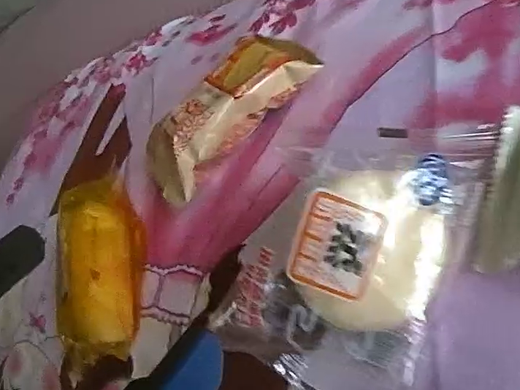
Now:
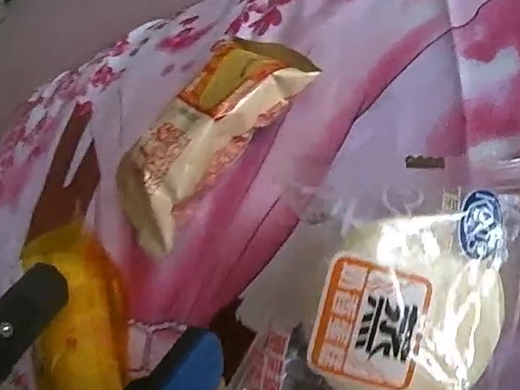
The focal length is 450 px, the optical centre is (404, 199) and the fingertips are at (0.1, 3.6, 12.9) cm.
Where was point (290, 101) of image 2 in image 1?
[297, 88]
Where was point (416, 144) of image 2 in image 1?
[394, 125]
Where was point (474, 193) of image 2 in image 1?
[427, 156]
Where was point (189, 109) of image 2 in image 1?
[214, 89]
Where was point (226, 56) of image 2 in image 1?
[247, 49]
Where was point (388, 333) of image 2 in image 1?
[349, 252]
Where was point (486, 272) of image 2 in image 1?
[433, 216]
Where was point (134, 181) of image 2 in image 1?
[163, 145]
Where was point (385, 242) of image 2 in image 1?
[353, 184]
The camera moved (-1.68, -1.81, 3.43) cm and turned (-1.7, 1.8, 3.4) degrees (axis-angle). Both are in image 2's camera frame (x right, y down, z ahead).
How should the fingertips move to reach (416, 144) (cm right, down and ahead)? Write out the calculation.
In image 1: (394, 125)
Lens distortion: small
Without the rotation = (394, 125) rotated by (1.7, -1.8, -3.4) degrees = (375, 112)
Shift in x = 375 − 416 = -41 px
Pixels from centre = 375 − 404 = -29 px
Depth = (focal length × move right − pixels from centre × move ahead) ÷ shift = (450 × (-1.68) − (-29) × 3.43) ÷ (-41) = (-756 − (-99.47)) ÷ (-41) = -656.53 ÷ (-41) = 16.0 cm
Right of the camera = (x − centre x) × depth ÷ focal length = (416 − 404) × 16.0 ÷ 450 = 0.4 cm
Down from the camera = (y − centre y) × depth ÷ focal length = (144 − 199) × 16.0 ÷ 450 = -2.0 cm
Offset = (right, down, depth) − fingertips = (0.4, -2.0, 16.0) − (0.1, 3.6, 12.9) = (0.3, -5.6, 3.1) cm
Between the fingers? no
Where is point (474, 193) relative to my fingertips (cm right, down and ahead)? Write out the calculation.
In image 1: (427, 156)
Lens distortion: small
Without the rotation = (427, 156) rotated by (1.7, -1.8, -3.4) degrees = (410, 142)
Shift in x = 410 − 474 = -64 px
Pixels from centre = 410 − 404 = 6 px
Depth = (focal length × move right − pixels from centre × move ahead) ÷ shift = (450 × (-1.68) − 6 × 3.43) ÷ (-64) = (-756 − 20.58) ÷ (-64) = -776.58 ÷ (-64) = 12.1 cm
Right of the camera = (x − centre x) × depth ÷ focal length = (474 − 404) × 12.1 ÷ 450 = 1.9 cm
Down from the camera = (y − centre y) × depth ÷ focal length = (193 − 199) × 12.1 ÷ 450 = -0.2 cm
Offset = (right, down, depth) − fingertips = (1.9, -0.2, 12.1) − (0.1, 3.6, 12.9) = (1.8, -3.8, -0.8) cm
Between the fingers? no
